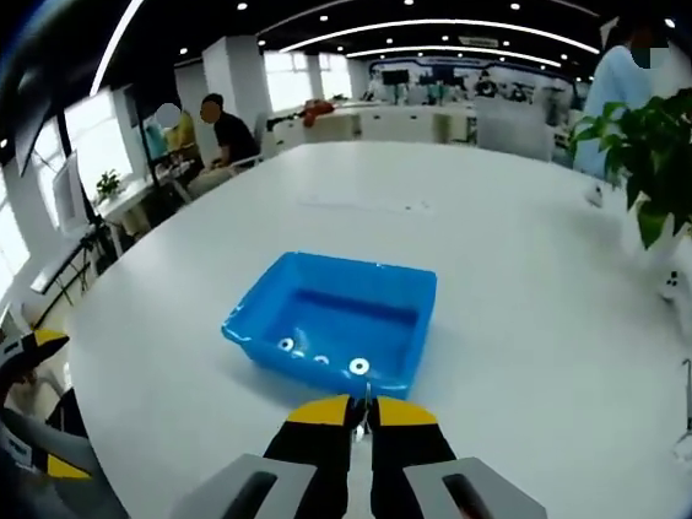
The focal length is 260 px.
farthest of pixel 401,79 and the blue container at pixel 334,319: pixel 401,79
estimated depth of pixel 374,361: 0.22 meters
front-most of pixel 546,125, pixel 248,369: pixel 248,369
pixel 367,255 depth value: 0.35 meters
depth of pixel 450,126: 2.79 meters
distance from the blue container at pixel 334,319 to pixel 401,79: 5.60 meters
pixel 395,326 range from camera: 0.24 meters
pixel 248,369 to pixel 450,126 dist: 3.43 meters
